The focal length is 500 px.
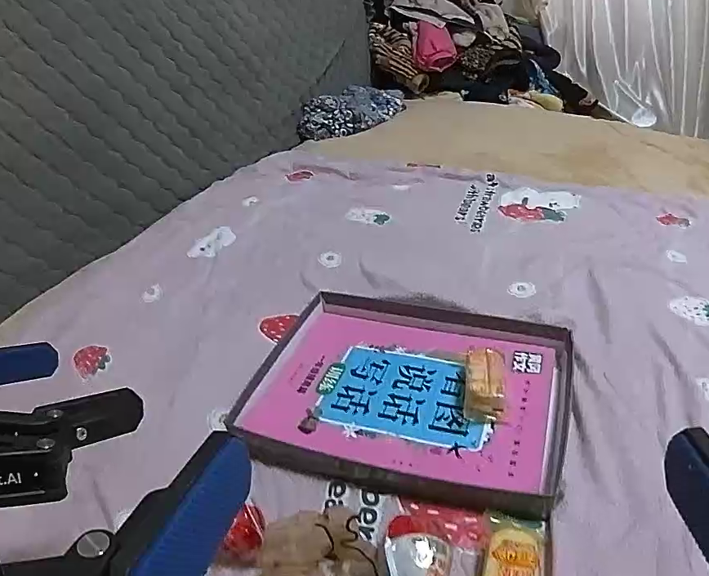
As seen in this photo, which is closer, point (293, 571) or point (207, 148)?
point (293, 571)

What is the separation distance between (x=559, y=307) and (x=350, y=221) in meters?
0.379

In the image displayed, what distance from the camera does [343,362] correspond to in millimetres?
554

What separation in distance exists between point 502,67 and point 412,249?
1427 mm

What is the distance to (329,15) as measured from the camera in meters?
1.491

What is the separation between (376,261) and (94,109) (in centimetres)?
60.6

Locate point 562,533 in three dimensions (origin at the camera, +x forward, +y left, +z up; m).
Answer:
(0.336, -0.155, -0.195)

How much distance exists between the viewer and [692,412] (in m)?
0.413

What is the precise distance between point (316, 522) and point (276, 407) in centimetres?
17.1

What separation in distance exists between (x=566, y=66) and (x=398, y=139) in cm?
146.6

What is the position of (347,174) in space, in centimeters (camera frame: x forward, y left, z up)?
(100.1, 1.8, 22.8)

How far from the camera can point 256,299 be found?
0.668 m

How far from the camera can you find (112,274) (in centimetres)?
73.2

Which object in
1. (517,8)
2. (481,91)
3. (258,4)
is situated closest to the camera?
(258,4)

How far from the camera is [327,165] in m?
1.047

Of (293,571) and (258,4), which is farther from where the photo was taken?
(258,4)

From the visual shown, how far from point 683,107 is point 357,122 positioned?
6.011 ft

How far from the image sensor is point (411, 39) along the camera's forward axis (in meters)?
1.775

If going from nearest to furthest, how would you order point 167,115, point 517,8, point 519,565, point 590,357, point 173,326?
point 519,565, point 590,357, point 173,326, point 167,115, point 517,8

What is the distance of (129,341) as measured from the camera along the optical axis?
595 mm

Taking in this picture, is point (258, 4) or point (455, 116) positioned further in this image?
point (455, 116)

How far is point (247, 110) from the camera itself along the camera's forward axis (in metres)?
1.197

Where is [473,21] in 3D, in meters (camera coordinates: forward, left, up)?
(1.822, -0.443, 1.104)
